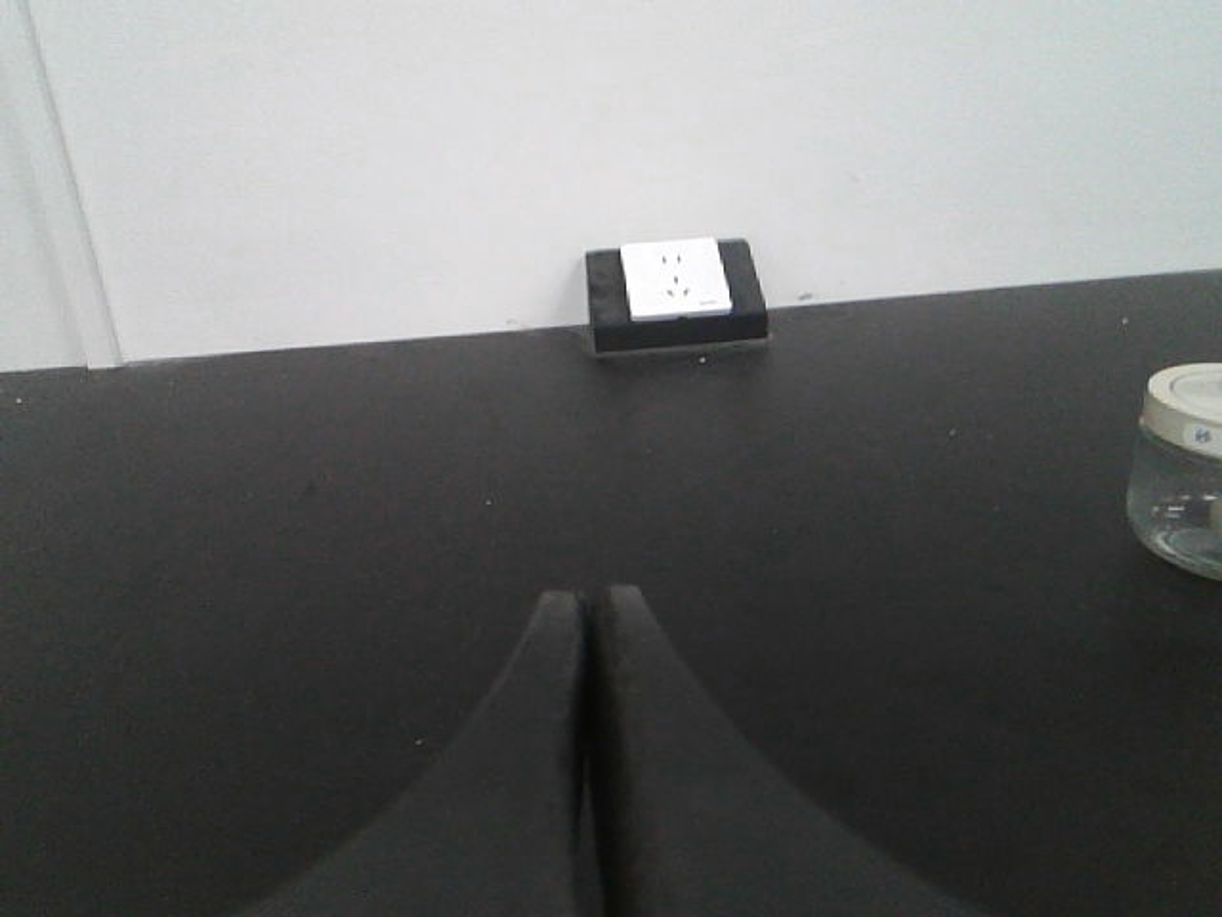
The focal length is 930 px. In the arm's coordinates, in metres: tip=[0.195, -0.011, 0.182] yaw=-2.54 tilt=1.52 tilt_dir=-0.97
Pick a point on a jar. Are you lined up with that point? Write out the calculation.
Jar: at (1182, 472)
Where the gripper would land if lowered vertically: below the image
Gap right in the image ~ 0.255 m
Gap up in the image ~ 0.262 m
Image right, in the arm's axes = (cos(yaw), sin(yaw)) = (cos(-2.54), sin(-2.54)) = (-0.824, -0.566)
Image up, in the arm's axes = (-sin(yaw), cos(yaw)) = (0.566, -0.824)
Move = gap right * image right + gap up * image up = 0.255 * (-0.824, -0.566) + 0.262 * (0.566, -0.824) = (-0.062, -0.360) m
Goal = tip + move = (0.195, -0.011) + (-0.062, -0.360) = (0.133, -0.371) m
Length of the move = sqrt((-0.062)**2 + (-0.360)**2) = 0.365 m
Lined up (within 0.02 m)? 0.365 >= 0.02, so no
